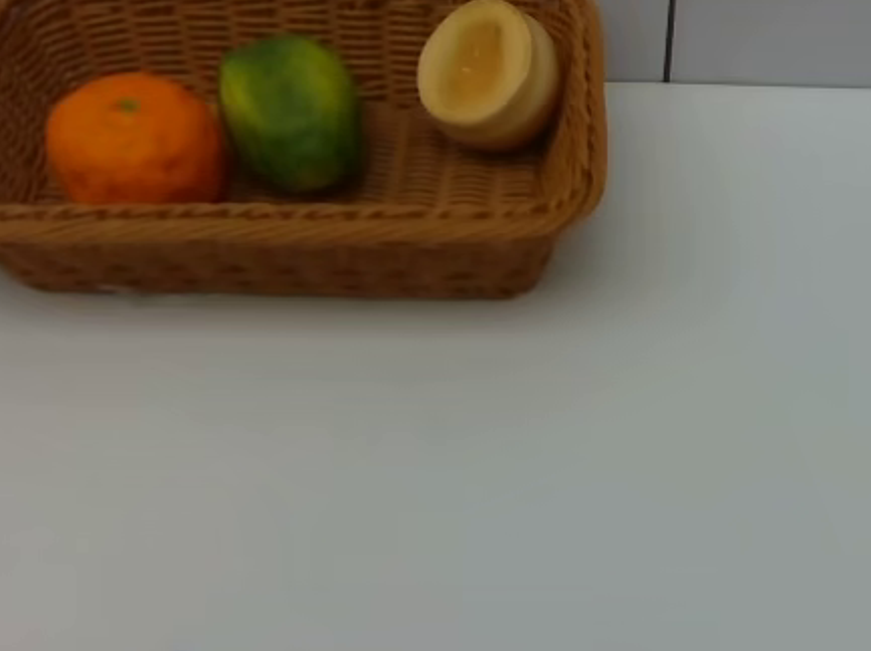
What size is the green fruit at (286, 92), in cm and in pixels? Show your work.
Physical size ≈ 6.9 cm
Endpoints: (268, 38), (318, 189)
Size in the image = √((318 - 268)² + (189 - 38)²) = 159 px
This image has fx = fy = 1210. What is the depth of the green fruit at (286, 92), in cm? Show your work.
Depth = focal length · physical size / size in the image = 1210 · 6.9 / 159 = 52.5 cm
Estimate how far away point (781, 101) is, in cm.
64.3
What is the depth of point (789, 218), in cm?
57.7
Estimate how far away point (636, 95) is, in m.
0.646
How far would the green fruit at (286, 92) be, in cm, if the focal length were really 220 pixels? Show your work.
Depth = focal length · physical size / size in the image = 220 · 6.9 / 159 = 9.5 cm
